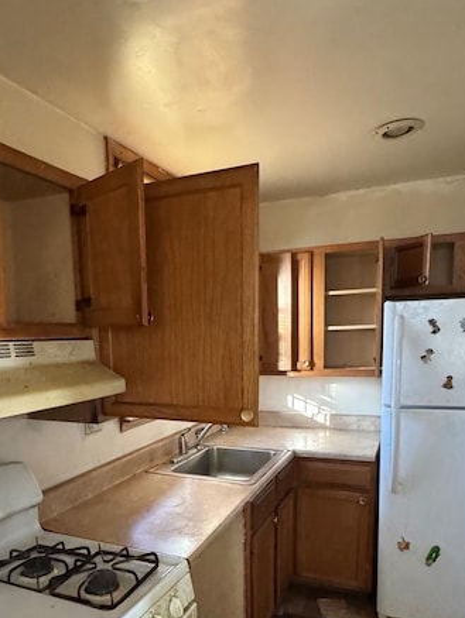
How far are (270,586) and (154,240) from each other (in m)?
1.75

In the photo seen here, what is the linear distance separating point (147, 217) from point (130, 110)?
1.96ft

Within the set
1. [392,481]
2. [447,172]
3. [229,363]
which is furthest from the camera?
[447,172]

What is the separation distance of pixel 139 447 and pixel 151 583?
114 centimetres

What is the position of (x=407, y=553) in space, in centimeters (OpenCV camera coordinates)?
(87, 122, 227)

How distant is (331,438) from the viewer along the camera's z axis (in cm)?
291

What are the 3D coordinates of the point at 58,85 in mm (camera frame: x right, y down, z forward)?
(-585, -710, 1784)

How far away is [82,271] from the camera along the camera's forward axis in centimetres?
165

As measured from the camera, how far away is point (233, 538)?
1.93 metres

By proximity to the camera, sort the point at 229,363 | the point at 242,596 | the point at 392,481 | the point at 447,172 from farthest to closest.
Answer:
the point at 447,172, the point at 392,481, the point at 242,596, the point at 229,363

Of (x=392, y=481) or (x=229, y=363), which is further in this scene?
(x=392, y=481)

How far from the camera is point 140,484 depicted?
82.5 inches

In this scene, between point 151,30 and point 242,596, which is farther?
point 242,596

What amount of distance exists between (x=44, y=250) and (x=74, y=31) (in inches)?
24.2

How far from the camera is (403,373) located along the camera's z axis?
2.34 metres

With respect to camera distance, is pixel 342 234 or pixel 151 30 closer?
pixel 151 30

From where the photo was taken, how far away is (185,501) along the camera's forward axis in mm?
1872

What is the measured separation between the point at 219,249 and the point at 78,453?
1.04m

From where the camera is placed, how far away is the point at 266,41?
5.21 ft

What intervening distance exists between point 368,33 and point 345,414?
2.13 m

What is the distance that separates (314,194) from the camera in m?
3.22

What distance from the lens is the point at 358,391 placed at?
10.2 ft

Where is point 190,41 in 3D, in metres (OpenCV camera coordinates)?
(-0.13, -0.72, 1.57)
